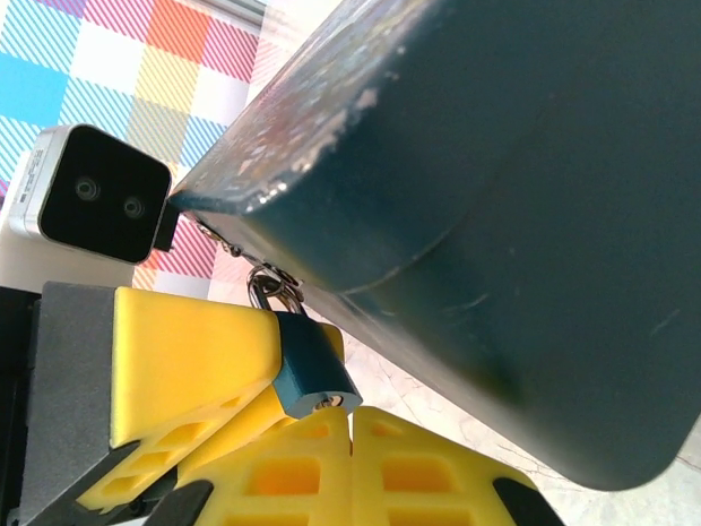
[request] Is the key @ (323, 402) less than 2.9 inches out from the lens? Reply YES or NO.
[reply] NO
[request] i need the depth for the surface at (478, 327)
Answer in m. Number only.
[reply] 0.061
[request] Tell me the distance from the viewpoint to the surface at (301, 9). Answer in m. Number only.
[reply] 0.523
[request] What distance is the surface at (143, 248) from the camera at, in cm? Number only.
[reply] 16.7
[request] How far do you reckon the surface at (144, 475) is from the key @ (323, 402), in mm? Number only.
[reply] 50
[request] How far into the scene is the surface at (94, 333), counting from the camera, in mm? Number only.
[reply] 97
